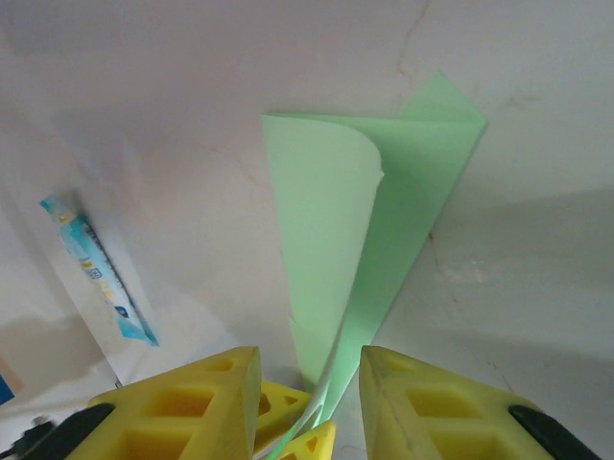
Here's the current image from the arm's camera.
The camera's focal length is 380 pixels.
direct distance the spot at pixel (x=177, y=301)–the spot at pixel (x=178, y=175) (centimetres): 12.3
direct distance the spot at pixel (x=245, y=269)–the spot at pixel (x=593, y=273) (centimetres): 15.0
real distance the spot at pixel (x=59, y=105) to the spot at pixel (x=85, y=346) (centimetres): 52.5
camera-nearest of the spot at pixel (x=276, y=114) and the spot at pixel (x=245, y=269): spot at pixel (x=276, y=114)
